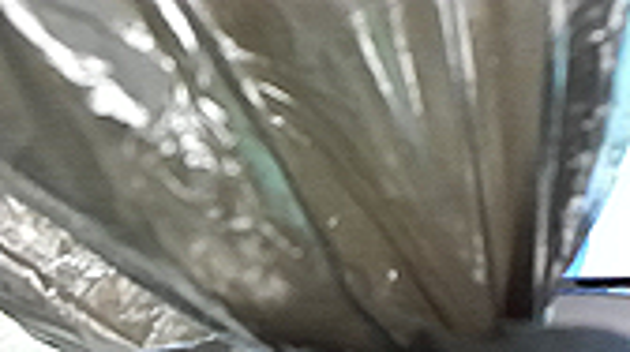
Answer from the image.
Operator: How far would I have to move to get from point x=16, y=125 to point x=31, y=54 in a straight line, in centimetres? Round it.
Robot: ~2cm
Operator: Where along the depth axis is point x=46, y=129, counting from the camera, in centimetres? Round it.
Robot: ~10cm
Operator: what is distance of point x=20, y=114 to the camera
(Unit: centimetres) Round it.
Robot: ~9cm
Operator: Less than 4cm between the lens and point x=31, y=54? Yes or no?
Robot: No
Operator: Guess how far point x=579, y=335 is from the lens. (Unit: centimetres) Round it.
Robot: ~8cm
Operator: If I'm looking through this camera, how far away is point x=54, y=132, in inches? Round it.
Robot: ~4in
